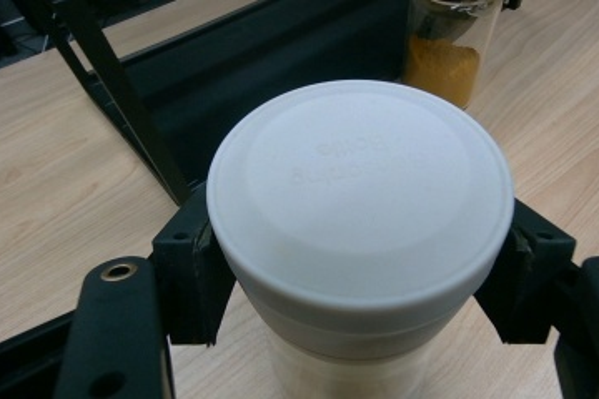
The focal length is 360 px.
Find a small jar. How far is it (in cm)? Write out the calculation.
Location: (451, 24)
Edges: (409, 29), (483, 54)
Size in pixels = √((483 - 409)² + (54 - 29)²) = 78 px
Actual size ≈ 5.2 cm
Distance from the camera = focal length × actual size / size in pixels = 360 × 5.2 / 78 = 24.0 cm
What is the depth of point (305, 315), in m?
0.06
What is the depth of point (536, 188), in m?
0.22
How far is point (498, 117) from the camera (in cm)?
26.3
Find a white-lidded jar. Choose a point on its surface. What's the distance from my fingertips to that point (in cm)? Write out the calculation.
Where the fingertips would meet: pixel (350, 206), depth ≈ 11.2 cm
White-lidded jar: pixel (360, 190), depth ≈ 7.0 cm
Forward = object depth - fingertip depth = 7.0 - 11.2 = -4.2 cm
Right of the fingertips ≈ -0.2 cm
Down from the fingertips ≈ -0.4 cm
Distance = √(forward² + right² + down²) = √((-4.2)² + (-0.2)² + (-0.4)²) = 4.2 cm
